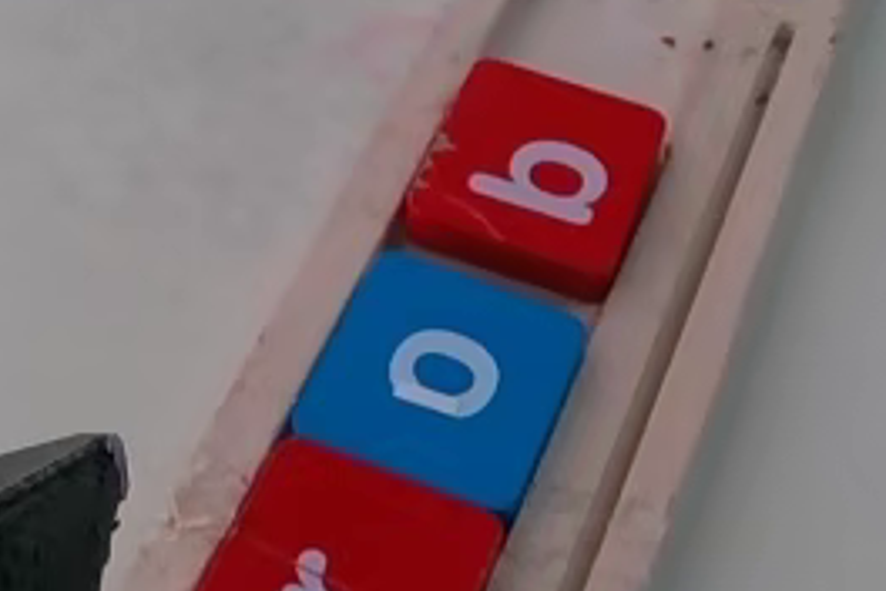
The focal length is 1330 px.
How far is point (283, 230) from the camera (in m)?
0.200
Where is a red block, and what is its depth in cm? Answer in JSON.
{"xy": [531, 193], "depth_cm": 19.2}
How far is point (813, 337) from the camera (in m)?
0.194
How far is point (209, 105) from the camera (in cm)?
21.1
